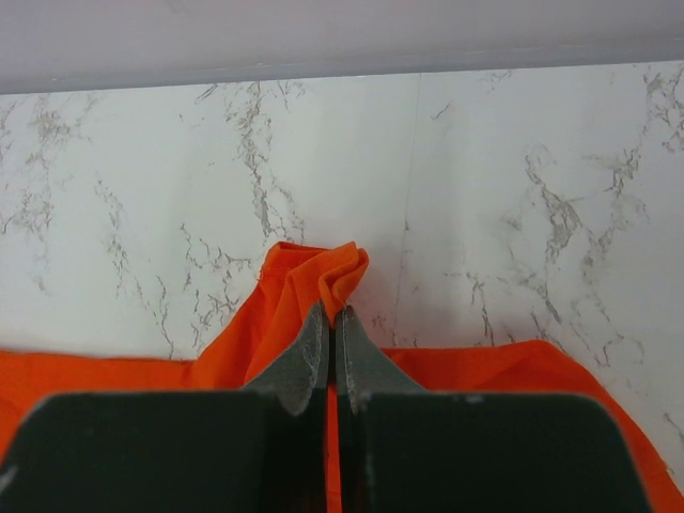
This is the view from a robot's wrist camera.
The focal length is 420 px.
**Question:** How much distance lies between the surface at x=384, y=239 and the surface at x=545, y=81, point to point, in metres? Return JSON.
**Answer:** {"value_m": 0.117}

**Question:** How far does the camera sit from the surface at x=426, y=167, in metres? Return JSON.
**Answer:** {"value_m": 0.217}

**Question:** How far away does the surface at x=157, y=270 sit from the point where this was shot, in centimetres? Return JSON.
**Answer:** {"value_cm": 24.0}

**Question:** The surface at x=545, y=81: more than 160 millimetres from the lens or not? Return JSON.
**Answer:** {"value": true}

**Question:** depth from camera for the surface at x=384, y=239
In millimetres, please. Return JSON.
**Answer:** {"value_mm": 211}

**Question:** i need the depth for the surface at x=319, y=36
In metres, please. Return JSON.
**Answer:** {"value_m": 0.233}

